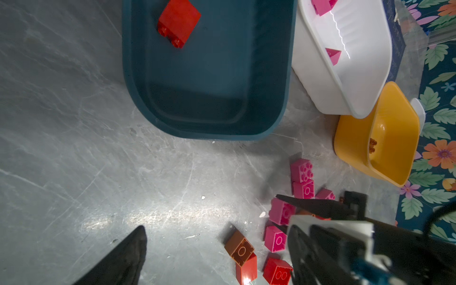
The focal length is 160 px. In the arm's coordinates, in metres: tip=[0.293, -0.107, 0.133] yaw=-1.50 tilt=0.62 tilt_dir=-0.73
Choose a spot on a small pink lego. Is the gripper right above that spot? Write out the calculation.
Small pink lego: at (282, 210)
Where the gripper would land: (178, 181)
Offset right in the image: about 0.137 m
Offset up in the image: about -0.047 m
Image right, in the arm's axes = (cos(yaw), sin(yaw)) = (cos(-1.50), sin(-1.50)) = (0.071, -0.997)
Image up, in the arm's axes = (-sin(yaw), cos(yaw)) = (0.997, 0.071)
Move = offset right * image right + offset up * image up = 0.137 * (0.071, -0.997) + (-0.047) * (0.997, 0.071) = (-0.037, -0.140) m
New position = tip + move = (0.293, -0.107) + (-0.037, -0.140) = (0.256, -0.247) m
Length of the move = sqrt((-0.037)^2 + (-0.140)^2) = 0.145 m
Lined up (within 0.02 m)? 0.145 >= 0.02, so no
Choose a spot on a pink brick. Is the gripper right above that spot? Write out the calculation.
Pink brick: at (301, 166)
Where the gripper would land: (178, 181)
Offset right in the image: about 0.210 m
Offset up in the image: about 0.001 m
Image right, in the arm's axes = (cos(yaw), sin(yaw)) = (cos(-1.50), sin(-1.50)) = (0.071, -0.997)
Image up, in the arm's axes = (-sin(yaw), cos(yaw)) = (0.997, 0.071)
Move = offset right * image right + offset up * image up = 0.210 * (0.071, -0.997) + 0.001 * (0.997, 0.071) = (0.016, -0.209) m
New position = tip + move = (0.293, -0.107) + (0.016, -0.209) = (0.309, -0.316) m
Length of the move = sqrt(0.016^2 + (-0.209)^2) = 0.210 m
Lined up (within 0.02 m)? 0.210 >= 0.02, so no
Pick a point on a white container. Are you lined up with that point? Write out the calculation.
White container: at (352, 38)
Where the gripper would land: (178, 181)
Offset right in the image: about 0.330 m
Offset up in the image: about 0.229 m
Image right, in the arm's axes = (cos(yaw), sin(yaw)) = (cos(-1.50), sin(-1.50)) = (0.071, -0.997)
Image up, in the arm's axes = (-sin(yaw), cos(yaw)) = (0.997, 0.071)
Move = offset right * image right + offset up * image up = 0.330 * (0.071, -0.997) + 0.229 * (0.997, 0.071) = (0.252, -0.313) m
New position = tip + move = (0.293, -0.107) + (0.252, -0.313) = (0.545, -0.420) m
Length of the move = sqrt(0.252^2 + (-0.313)^2) = 0.402 m
Lined up (within 0.02 m)? 0.402 >= 0.02, so no
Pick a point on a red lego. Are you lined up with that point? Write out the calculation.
Red lego: at (179, 18)
Where the gripper would land: (178, 181)
Offset right in the image: about -0.002 m
Offset up in the image: about 0.172 m
Image right, in the arm's axes = (cos(yaw), sin(yaw)) = (cos(-1.50), sin(-1.50)) = (0.071, -0.997)
Image up, in the arm's axes = (-sin(yaw), cos(yaw)) = (0.997, 0.071)
Move = offset right * image right + offset up * image up = -0.002 * (0.071, -0.997) + 0.172 * (0.997, 0.071) = (0.171, 0.014) m
New position = tip + move = (0.293, -0.107) + (0.171, 0.014) = (0.464, -0.093) m
Length of the move = sqrt(0.171^2 + 0.014^2) = 0.172 m
Lined up (within 0.02 m)? 0.172 >= 0.02, so no
